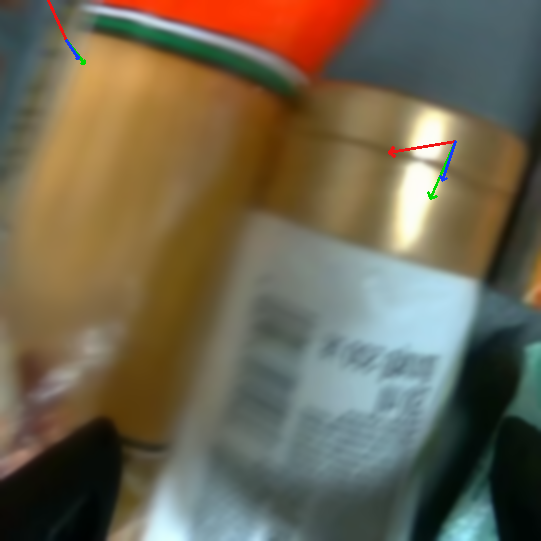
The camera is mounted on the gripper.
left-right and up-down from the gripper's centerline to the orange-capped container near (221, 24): 1 cm to the left / 7 cm up.
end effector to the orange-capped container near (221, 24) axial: 3 cm.
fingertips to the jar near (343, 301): 1 cm to the right / 3 cm up / 0 cm back.
